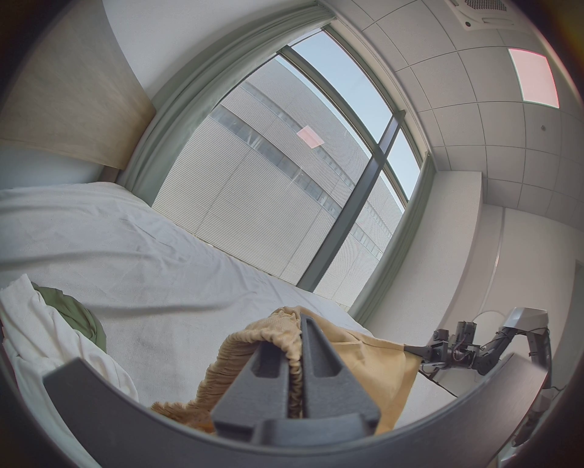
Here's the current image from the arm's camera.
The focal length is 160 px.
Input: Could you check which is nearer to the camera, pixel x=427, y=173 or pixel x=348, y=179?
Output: pixel x=348, y=179
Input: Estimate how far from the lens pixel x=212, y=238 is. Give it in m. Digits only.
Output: 1.06
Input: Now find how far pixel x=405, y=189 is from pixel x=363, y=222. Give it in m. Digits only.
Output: 1.05
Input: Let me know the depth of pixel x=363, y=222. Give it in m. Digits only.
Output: 1.56
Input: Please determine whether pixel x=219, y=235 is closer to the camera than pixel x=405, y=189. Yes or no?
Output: yes
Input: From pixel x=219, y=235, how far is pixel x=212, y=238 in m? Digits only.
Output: 0.06
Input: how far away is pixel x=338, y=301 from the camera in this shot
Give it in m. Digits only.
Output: 1.61
